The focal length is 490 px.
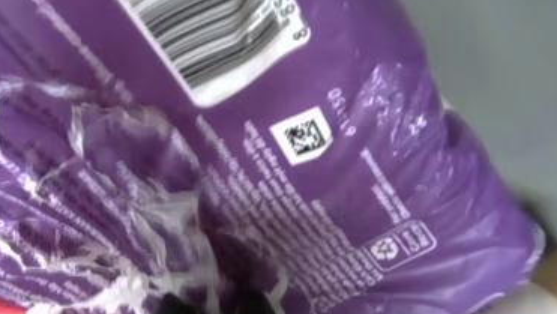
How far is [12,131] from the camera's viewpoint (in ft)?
0.298

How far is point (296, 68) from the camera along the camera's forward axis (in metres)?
0.092

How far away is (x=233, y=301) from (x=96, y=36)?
5.7cm

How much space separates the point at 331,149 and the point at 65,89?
0.178ft

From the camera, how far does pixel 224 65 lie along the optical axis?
91mm

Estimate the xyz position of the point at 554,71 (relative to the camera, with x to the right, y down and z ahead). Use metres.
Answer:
(0.077, -0.024, 0.150)

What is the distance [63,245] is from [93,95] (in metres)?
0.031

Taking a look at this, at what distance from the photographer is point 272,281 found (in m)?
0.099

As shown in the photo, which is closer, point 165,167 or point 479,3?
point 165,167

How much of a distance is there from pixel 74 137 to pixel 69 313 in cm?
3.7

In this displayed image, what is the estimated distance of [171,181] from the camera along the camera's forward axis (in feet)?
0.309

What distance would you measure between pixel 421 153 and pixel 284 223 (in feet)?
0.097

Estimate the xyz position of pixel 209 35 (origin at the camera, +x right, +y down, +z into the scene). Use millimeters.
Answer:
(-13, -23, 90)

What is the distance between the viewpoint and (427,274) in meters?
0.104

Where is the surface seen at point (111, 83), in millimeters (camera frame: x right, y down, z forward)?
(-33, -15, 94)

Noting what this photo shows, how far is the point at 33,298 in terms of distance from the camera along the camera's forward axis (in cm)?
9.6

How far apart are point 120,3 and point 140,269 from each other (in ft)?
0.171

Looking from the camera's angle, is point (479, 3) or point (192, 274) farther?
point (479, 3)

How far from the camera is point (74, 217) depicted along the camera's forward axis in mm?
94

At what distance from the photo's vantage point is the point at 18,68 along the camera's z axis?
0.093m

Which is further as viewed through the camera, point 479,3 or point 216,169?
point 479,3
